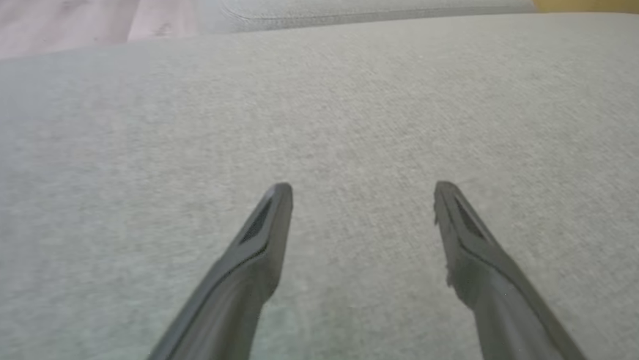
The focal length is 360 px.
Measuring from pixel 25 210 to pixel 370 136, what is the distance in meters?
0.141

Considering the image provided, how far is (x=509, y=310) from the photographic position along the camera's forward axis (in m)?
0.065

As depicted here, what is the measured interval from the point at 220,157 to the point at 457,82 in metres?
0.147

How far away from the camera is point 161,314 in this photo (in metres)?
0.113

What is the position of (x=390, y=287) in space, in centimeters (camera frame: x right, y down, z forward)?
(2.3, 3.5, 11.6)

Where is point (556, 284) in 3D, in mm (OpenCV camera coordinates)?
(81, 36, 114)

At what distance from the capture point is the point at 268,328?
108mm

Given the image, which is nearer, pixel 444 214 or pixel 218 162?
pixel 444 214

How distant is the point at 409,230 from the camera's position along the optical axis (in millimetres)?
131

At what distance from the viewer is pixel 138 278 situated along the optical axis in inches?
4.77

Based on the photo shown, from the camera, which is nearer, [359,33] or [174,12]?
[359,33]

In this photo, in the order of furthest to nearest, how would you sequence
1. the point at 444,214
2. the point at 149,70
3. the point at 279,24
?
the point at 279,24 > the point at 149,70 > the point at 444,214

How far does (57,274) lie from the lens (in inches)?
4.86

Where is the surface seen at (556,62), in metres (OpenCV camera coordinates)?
(0.173, -0.086, 0.240)

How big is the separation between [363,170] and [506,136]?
0.079 metres

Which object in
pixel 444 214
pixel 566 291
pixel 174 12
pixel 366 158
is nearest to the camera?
pixel 444 214

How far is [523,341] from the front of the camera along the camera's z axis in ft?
0.196

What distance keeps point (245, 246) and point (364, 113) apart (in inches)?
4.80

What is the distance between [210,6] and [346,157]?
1.661 ft

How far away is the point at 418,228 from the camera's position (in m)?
0.132

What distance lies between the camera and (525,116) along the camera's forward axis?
0.602 feet

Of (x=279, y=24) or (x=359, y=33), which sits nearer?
(x=359, y=33)

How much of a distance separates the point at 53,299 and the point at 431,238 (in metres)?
0.123
